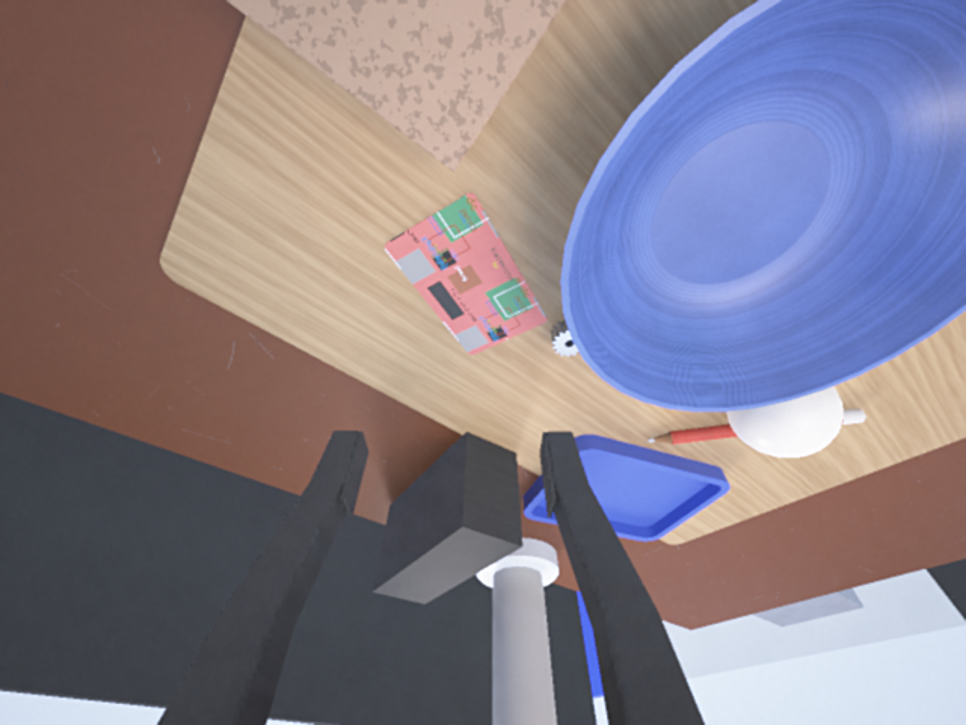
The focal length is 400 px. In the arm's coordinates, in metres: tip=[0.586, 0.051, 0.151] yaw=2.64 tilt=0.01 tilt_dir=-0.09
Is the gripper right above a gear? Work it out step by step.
Gear: pixel (562, 339)
Going straight down, the gripper lands at: (464, 296)
Error right in the picture ≈ 0.056 m
Error up in the picture ≈ -0.022 m
Picture right, in the arm's axes = (cos(yaw), sin(yaw)) = (cos(2.64), sin(2.64)) = (-0.877, 0.481)
Picture up, in the arm's axes = (-sin(yaw), cos(yaw)) = (-0.481, -0.877)
Move = error right × picture right + error up × picture up = 0.056 × (-0.877, 0.481) + (-0.022) × (-0.481, -0.877) = (-0.039, 0.046) m
New position = tip + move = (0.586, 0.051) + (-0.039, 0.046) = (0.547, 0.097) m
Distance to move = √((-0.039)² + 0.046²) = 0.060 m
Lined up (within 0.02 m)? 0.060 ≥ 0.02, so no
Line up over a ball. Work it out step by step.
Ball: pixel (791, 425)
Going straight down, the gripper lands at: (464, 296)
Error right in the picture ≈ 0.180 m
Error up in the picture ≈ -0.049 m
Picture right, in the arm's axes = (cos(yaw), sin(yaw)) = (cos(2.64), sin(2.64)) = (-0.877, 0.481)
Picture up, in the arm's axes = (-sin(yaw), cos(yaw)) = (-0.481, -0.877)
Move = error right × picture right + error up × picture up = 0.180 × (-0.877, 0.481) + (-0.049) × (-0.481, -0.877) = (-0.134, 0.130) m
New position = tip + move = (0.586, 0.051) + (-0.134, 0.130) = (0.452, 0.181) m
Distance to move = √((-0.134)² + 0.130²) = 0.187 m
Lined up before moving (within 0.02 m)? 0.187 ≥ 0.02, so no
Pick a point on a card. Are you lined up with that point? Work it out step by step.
Card: pixel (467, 275)
Going straight down, the gripper lands at: (464, 296)
Error right in the picture ≈ 0.002 m
Error up in the picture ≈ 0.013 m
Picture right, in the arm's axes = (cos(yaw), sin(yaw)) = (cos(2.64), sin(2.64)) = (-0.877, 0.481)
Picture up, in the arm's axes = (-sin(yaw), cos(yaw)) = (-0.481, -0.877)
Move = error right × picture right + error up × picture up = 0.002 × (-0.877, 0.481) + 0.013 × (-0.481, -0.877) = (-0.008, -0.010) m
New position = tip + move = (0.586, 0.051) + (-0.008, -0.010) = (0.578, 0.041) m
Distance to move = √((-0.008)² + (-0.010)²) = 0.013 m
Lined up (within 0.02 m)? 0.013 < 0.02, so yes
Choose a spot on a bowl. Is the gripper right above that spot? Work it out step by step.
Bowl: pixel (779, 207)
Going straight down, the gripper lands at: (464, 296)
Error right in the picture ≈ 0.148 m
Error up in the picture ≈ 0.052 m
Picture right, in the arm's axes = (cos(yaw), sin(yaw)) = (cos(2.64), sin(2.64)) = (-0.877, 0.481)
Picture up, in the arm's axes = (-sin(yaw), cos(yaw)) = (-0.481, -0.877)
Move = error right × picture right + error up × picture up = 0.148 × (-0.877, 0.481) + 0.052 × (-0.481, -0.877) = (-0.155, 0.026) m
New position = tip + move = (0.586, 0.051) + (-0.155, 0.026) = (0.431, 0.077) m
Distance to move = √((-0.155)² + 0.026²) = 0.157 m
Lined up (within 0.02 m)? 0.157 ≥ 0.02, so no
